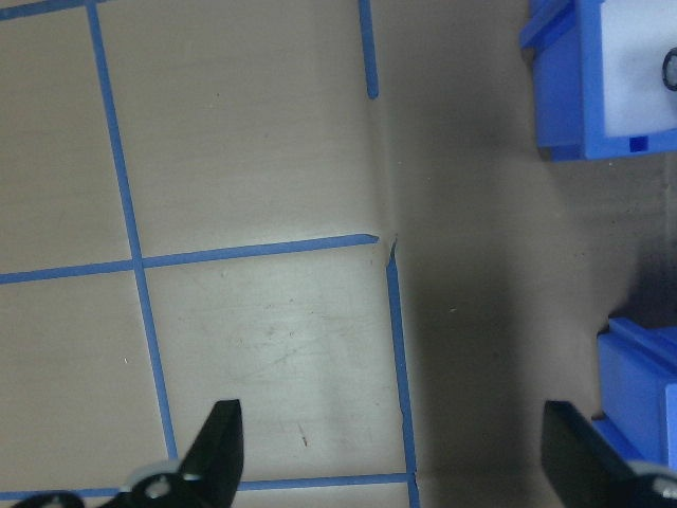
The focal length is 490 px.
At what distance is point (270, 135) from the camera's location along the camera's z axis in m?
0.439

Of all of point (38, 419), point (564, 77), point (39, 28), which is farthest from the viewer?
point (38, 419)

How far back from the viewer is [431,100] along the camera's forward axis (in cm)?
42.1

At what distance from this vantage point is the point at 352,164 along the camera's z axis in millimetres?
436

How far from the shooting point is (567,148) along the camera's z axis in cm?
38.3

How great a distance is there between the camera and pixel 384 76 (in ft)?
1.385

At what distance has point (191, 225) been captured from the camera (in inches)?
18.10

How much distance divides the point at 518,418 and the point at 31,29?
1.889 ft

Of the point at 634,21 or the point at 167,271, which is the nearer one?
the point at 634,21

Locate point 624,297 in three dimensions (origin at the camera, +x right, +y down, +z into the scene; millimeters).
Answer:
(249, 38, 432)

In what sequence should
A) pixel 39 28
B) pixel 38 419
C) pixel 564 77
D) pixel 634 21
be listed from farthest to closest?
1. pixel 38 419
2. pixel 39 28
3. pixel 634 21
4. pixel 564 77

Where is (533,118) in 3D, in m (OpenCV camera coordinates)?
(0.162, -0.116, 0.416)

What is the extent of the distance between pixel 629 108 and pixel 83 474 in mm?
630

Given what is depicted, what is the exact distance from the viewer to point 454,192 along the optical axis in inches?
16.99

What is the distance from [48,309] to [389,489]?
38.4 cm

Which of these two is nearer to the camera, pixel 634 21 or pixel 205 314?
pixel 634 21

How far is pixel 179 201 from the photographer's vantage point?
457 millimetres

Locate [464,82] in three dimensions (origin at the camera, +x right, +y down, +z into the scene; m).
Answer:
(0.104, -0.147, 0.416)

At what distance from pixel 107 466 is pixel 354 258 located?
0.342 m

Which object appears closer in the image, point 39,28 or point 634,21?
point 634,21

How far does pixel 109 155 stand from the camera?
45.6 centimetres

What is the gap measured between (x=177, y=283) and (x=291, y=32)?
25.2cm

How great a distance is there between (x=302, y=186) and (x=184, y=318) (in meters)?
0.172
